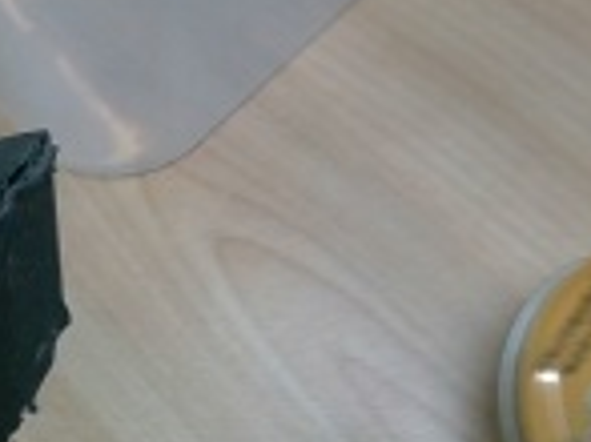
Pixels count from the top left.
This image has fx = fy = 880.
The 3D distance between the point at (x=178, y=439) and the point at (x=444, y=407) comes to 5.8 cm.
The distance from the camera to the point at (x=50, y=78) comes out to 21.8 cm.
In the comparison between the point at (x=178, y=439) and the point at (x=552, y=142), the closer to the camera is the point at (x=178, y=439).
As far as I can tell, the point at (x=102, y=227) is 20.5 cm from the camera.
